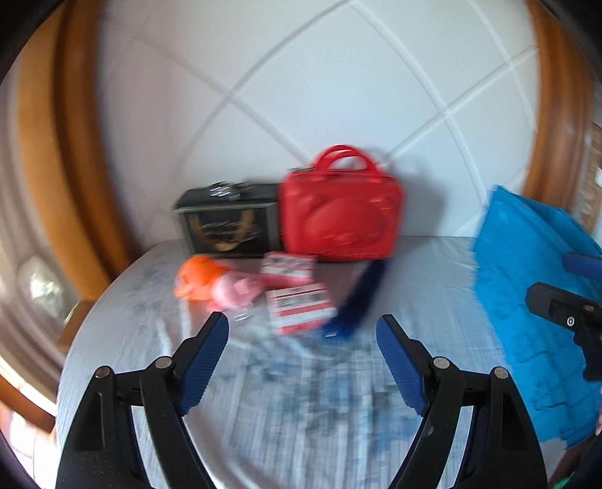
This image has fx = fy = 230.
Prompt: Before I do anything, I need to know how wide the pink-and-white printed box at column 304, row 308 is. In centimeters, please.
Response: 11.8

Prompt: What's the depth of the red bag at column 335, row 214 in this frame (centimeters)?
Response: 48.3

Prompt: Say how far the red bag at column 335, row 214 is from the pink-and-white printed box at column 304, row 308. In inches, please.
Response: 8.1

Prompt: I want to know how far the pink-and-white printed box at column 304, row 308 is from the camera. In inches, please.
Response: 16.7

